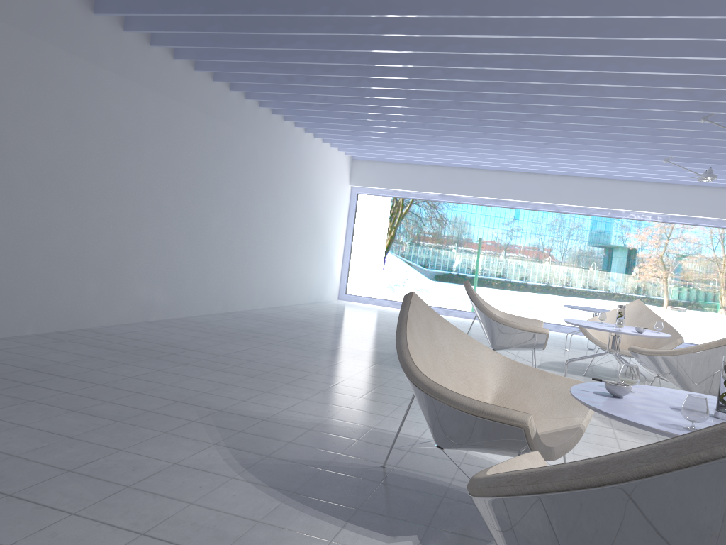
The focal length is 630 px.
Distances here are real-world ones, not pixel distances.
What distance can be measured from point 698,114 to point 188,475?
5532 mm

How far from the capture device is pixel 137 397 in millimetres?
3302

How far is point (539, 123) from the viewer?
6.87 m

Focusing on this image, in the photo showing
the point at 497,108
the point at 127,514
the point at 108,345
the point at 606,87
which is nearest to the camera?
the point at 127,514

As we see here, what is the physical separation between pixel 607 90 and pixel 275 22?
9.29 ft

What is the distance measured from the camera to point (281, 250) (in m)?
8.60

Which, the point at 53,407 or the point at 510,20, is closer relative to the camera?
the point at 53,407

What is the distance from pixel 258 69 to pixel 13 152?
243cm

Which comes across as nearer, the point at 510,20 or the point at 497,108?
the point at 510,20

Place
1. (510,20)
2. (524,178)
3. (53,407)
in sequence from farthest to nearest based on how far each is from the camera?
1. (524,178)
2. (510,20)
3. (53,407)

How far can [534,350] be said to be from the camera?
515 centimetres

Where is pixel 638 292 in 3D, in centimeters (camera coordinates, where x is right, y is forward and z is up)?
(488, 1114, -35)

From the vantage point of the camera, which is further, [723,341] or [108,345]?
[108,345]

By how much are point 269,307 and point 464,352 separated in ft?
19.5

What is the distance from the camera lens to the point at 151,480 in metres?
2.24

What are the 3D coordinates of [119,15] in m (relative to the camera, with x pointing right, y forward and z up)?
(-1.85, 4.77, 1.95)

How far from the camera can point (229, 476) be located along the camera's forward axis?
237 cm

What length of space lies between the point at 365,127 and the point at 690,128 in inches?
150

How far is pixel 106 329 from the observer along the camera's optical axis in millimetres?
5219

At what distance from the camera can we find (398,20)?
446 centimetres

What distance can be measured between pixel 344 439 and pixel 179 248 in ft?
12.7

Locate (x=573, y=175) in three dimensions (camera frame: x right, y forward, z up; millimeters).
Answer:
(3260, 9751, 1501)

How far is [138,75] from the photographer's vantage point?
539cm
